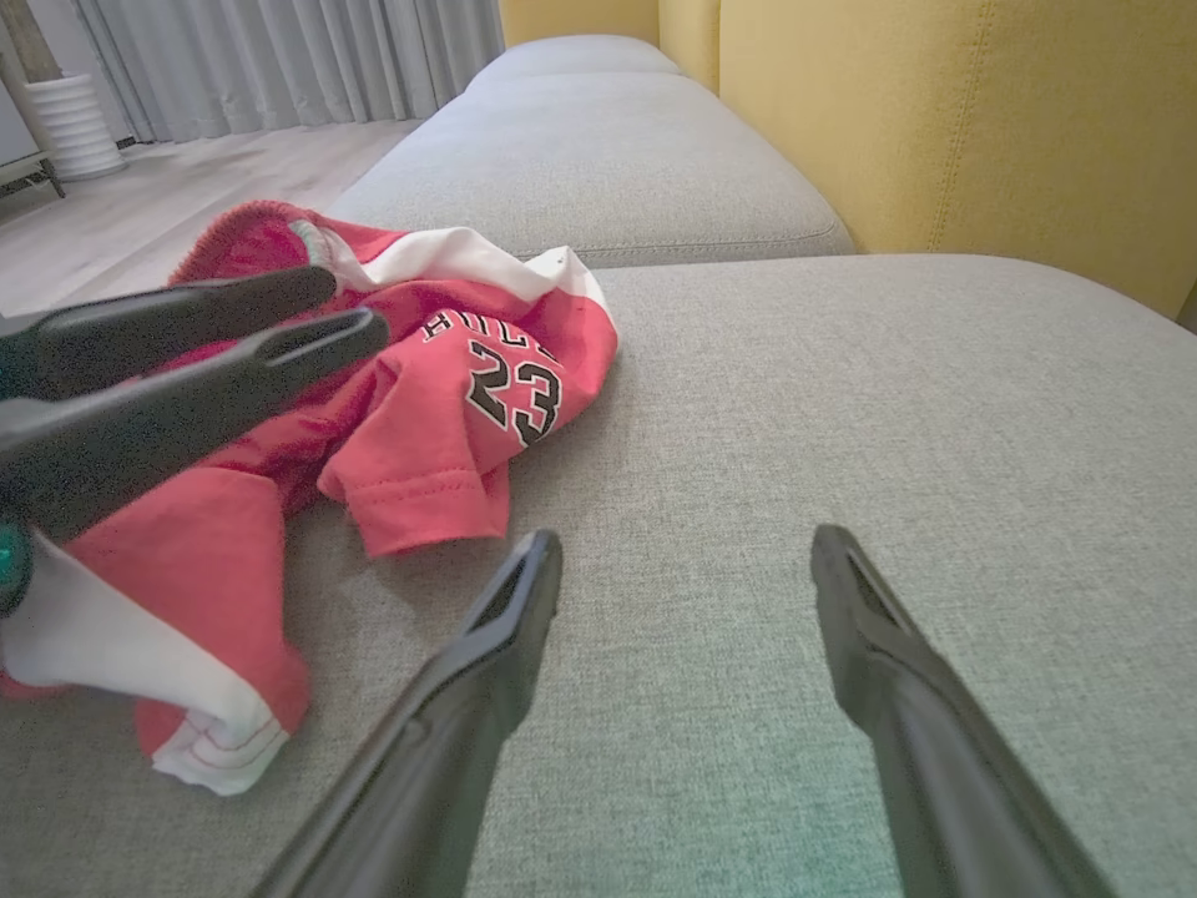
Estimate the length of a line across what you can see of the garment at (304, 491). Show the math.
Actual span ≈ 17.8 cm
Edges: (161, 769), (439, 230)
Span in pixels = √((439 - 161)² + (769 - 230)²) = 606 px
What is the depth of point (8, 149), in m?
1.98
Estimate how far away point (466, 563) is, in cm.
18.6
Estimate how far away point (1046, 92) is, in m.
0.46
